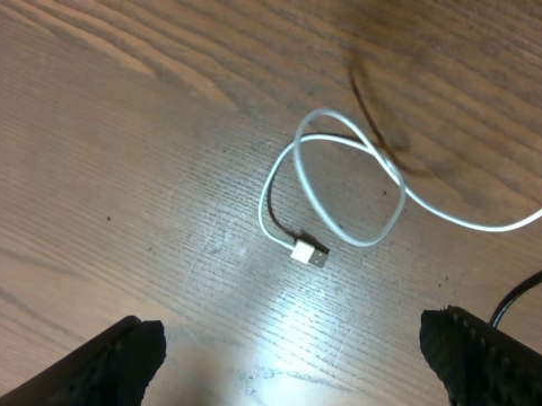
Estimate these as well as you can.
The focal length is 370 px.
What distance is pixel (241,146) from the camera at?
A) 45.0 inches B) 10.1 inches C) 21.3 inches D) 95.1 inches
Answer: B
What distance is pixel (492,248) from the camera at?
A) 5.3 inches B) 9.5 inches C) 3.0 inches
Answer: B
What distance is pixel (337,138) from the camera at?
A) 9.4 inches B) 5.9 inches C) 3.7 inches D) 15.2 inches
Answer: A
What distance is pixel (538,379) from the camera at?
A) 3.8 inches B) 2.3 inches C) 0.9 inches D) 1.4 inches
Answer: B
What distance is pixel (324,290) from the camera at?
A) 5.9 inches B) 3.2 inches C) 10.9 inches
Answer: C
What distance is pixel (516,230) from the camera at?
A) 9.2 inches B) 16.3 inches
Answer: A
Report the point-to-point distance between pixel (337,138) and pixel (241,146).
A) 1.8 inches B) 2.6 inches
Answer: B
